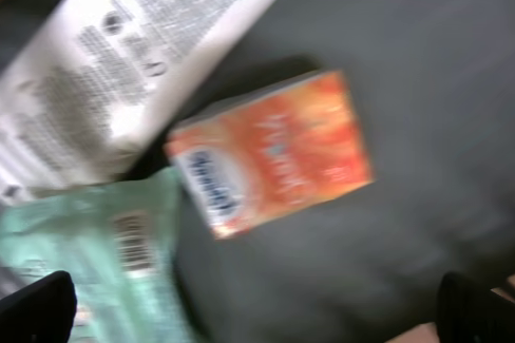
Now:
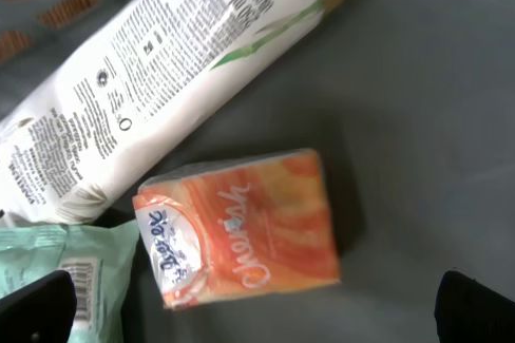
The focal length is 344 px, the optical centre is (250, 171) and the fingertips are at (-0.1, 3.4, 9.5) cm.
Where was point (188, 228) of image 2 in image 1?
[232, 162]
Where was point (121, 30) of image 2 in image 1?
out of view
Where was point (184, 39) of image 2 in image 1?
out of view
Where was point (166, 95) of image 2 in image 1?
[201, 31]
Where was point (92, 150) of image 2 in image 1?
[122, 102]
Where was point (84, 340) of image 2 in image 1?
[151, 284]
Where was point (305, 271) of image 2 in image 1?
[343, 179]
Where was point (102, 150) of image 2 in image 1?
[136, 100]
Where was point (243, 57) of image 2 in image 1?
out of view
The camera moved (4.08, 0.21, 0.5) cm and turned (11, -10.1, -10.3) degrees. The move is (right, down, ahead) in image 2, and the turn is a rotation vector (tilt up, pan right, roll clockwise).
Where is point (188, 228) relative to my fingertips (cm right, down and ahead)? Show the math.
Same point in image 1: (232, 162)
Lens distortion: small
Without the rotation = (232, 162) rotated by (-11, 10.1, 10.3) degrees = (289, 231)
Shift in x = 289 - 188 = 101 px
Pixels from centre = 289 - 250 = 39 px
Depth = (focal length * move right - pixels from centre * move ahead) / shift = (344 * 4.08 - 39 * 0.5) / 101 = (1403.52 - 19.5) / 101 = 1384.02 / 101 = 13.7 cm
Right of the camera = (x - centre x) * depth / focal length = (188 - 250) * 13.7 / 344 = -2.5 cm
Down from the camera = (y - centre y) * depth / focal length = (228 - 171) * 13.7 / 344 = 2.3 cm
From the fingertips = (right, down, depth) - fingertips = (-2.5, 2.3, 13.7) - (-0.1, 3.4, 9.5) = (-2.4, -1.1, 4.2) cm
Between the fingers? no
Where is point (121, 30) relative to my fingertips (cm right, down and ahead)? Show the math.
Same point in image 1: out of view, so can't triangulate
Estimated depth: about 13.3 cm
Right of the camera = (x - centre x) * depth / focal length = (121 - 250) * 13.3 / 344 = -5.0 cm
Down from the camera = (y - centre y) * depth / focal length = (30 - 171) * 13.3 / 344 = -5.5 cm
From the fingertips = (right, down, depth) - fingertips = (-5.0, -5.5, 13.3) - (-0.1, 3.4, 9.5) = (-4.9, -8.9, 3.8) cm
Between the fingers? no
